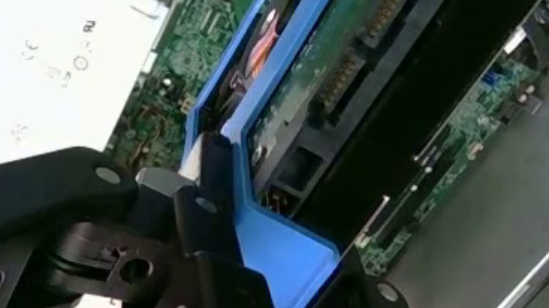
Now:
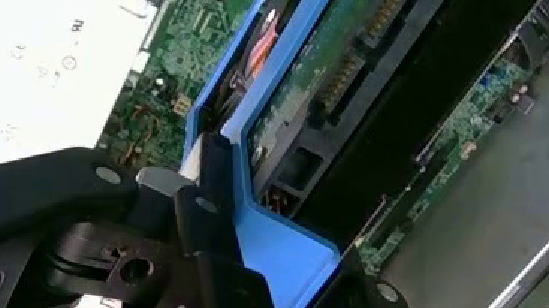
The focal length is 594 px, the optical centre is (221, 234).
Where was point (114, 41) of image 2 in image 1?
[126, 41]
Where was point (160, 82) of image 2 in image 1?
[168, 83]
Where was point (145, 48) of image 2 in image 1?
[154, 49]
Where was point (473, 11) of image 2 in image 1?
moved
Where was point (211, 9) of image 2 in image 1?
[219, 10]
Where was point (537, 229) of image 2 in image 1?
[546, 229]
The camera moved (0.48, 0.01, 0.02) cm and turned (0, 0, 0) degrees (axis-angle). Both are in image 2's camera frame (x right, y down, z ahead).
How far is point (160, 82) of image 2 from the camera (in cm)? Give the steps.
Same point in image 1: (168, 83)
Lens distortion: small
With the camera's turn undone = (168, 83) rotated by (0, 0, 0) degrees = (168, 83)
Parallax in x = 168 - 160 = 8 px, too small to triangulate
Depth ~ 40.6 cm
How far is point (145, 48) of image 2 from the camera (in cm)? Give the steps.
Same point in image 1: (154, 49)
Lens distortion: small
With the camera's turn undone = (154, 49) rotated by (0, 0, 0) degrees = (154, 49)
Parallax in x = 154 - 145 = 9 px, too small to triangulate
Depth ~ 40.6 cm
